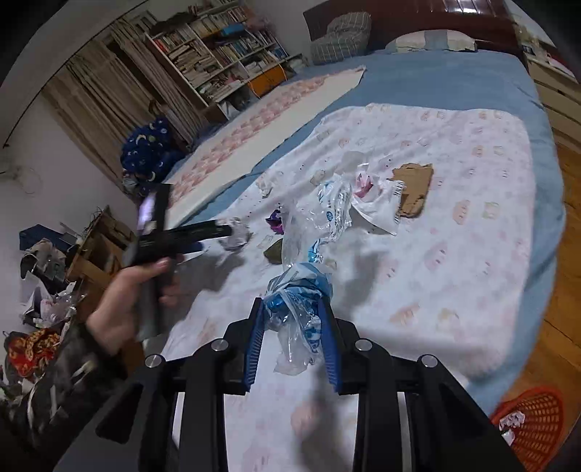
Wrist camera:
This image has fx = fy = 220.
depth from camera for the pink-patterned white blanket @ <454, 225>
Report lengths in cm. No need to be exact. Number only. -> 19
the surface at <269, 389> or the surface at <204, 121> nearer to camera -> surface at <269, 389>
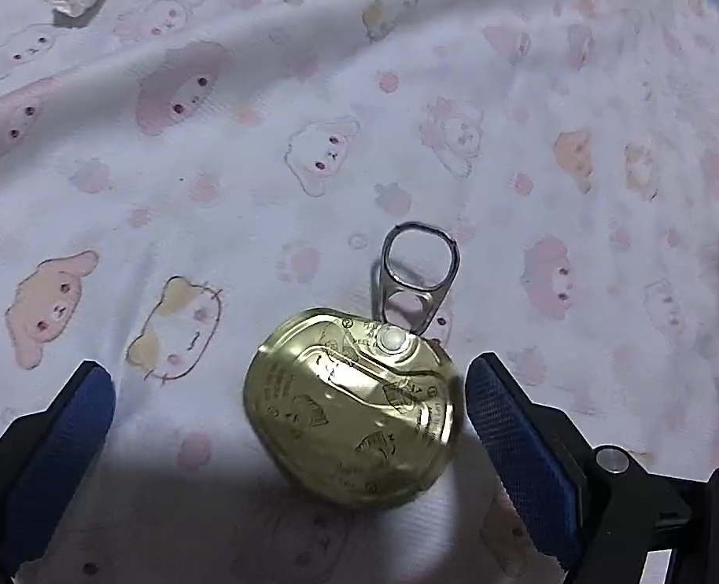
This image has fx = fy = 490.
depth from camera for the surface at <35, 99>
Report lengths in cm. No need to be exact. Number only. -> 11
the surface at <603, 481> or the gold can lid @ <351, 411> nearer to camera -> surface at <603, 481>
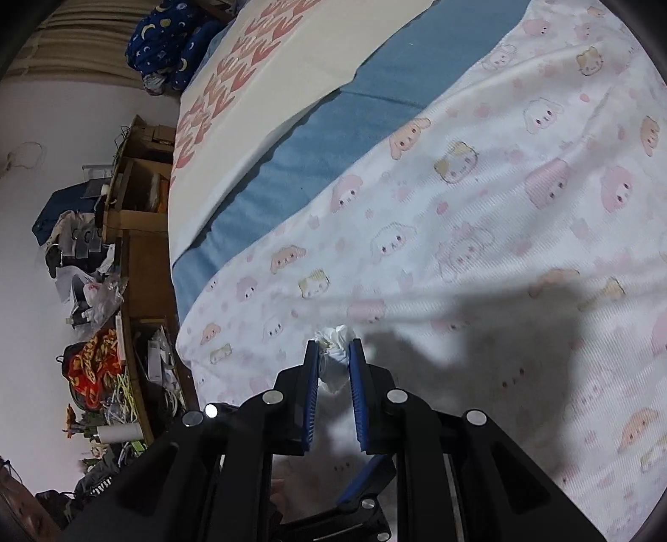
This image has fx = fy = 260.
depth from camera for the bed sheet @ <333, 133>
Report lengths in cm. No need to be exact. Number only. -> 26
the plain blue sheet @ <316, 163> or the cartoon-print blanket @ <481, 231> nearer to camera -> cartoon-print blanket
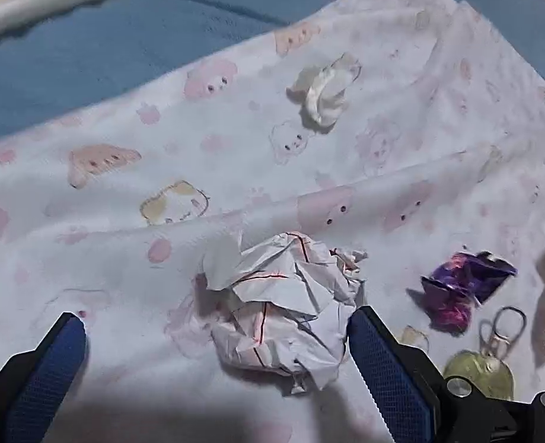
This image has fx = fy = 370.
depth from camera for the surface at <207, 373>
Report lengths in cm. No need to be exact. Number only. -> 12
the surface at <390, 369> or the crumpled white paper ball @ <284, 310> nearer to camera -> surface at <390, 369>
